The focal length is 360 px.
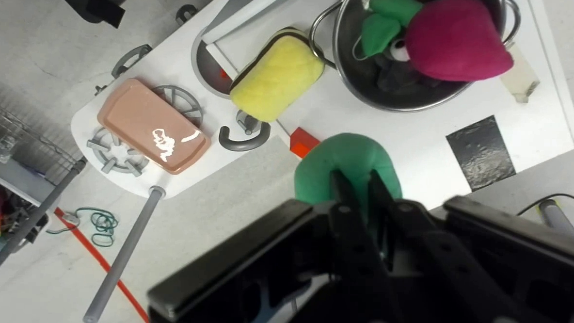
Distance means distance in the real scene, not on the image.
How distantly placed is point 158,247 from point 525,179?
157.2cm

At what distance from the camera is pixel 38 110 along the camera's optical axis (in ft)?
4.433

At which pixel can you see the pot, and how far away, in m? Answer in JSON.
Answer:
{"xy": [360, 87], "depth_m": 0.297}

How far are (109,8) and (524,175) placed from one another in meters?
1.363

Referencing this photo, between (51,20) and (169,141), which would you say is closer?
(169,141)

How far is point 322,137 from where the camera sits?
1.233 ft

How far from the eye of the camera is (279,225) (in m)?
0.116

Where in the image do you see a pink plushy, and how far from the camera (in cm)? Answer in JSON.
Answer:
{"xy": [458, 40], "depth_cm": 23.8}

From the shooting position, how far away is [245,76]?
301 mm

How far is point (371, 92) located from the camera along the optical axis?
0.983 ft

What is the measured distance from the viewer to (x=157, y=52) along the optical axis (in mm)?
720

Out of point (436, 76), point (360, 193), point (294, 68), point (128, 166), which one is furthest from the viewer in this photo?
point (128, 166)

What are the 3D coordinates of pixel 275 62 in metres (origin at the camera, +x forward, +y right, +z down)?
(0.282, -0.009, -0.078)

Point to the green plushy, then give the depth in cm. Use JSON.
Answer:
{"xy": [347, 148], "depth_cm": 17.1}

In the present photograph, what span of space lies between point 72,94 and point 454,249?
4.864 ft

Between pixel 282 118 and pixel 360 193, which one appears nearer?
pixel 360 193

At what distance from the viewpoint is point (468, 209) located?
12.1 cm

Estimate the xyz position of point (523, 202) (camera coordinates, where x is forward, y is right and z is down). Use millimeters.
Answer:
(1316, 886, 154)

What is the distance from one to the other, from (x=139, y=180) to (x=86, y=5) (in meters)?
0.544

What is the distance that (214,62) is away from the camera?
737 millimetres
